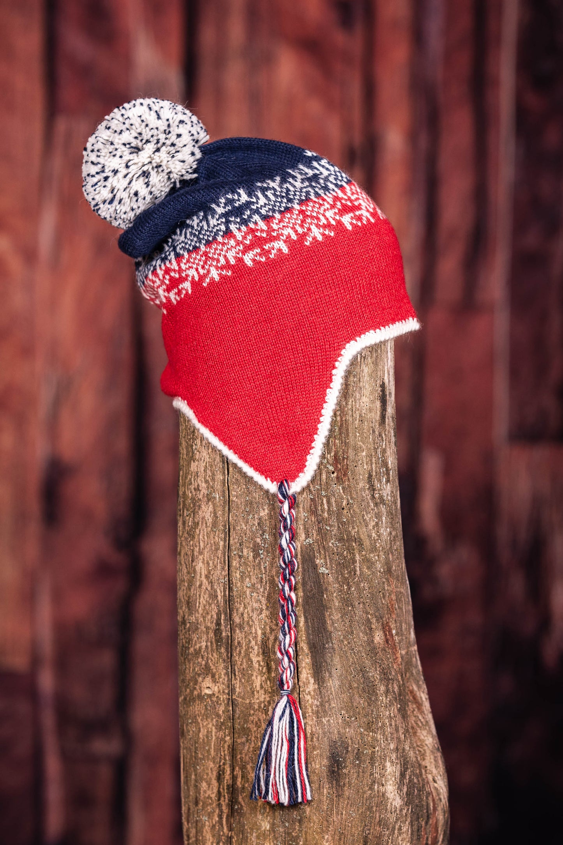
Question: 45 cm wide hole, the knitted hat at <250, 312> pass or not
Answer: yes

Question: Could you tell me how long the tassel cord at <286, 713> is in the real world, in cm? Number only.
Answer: 26.0

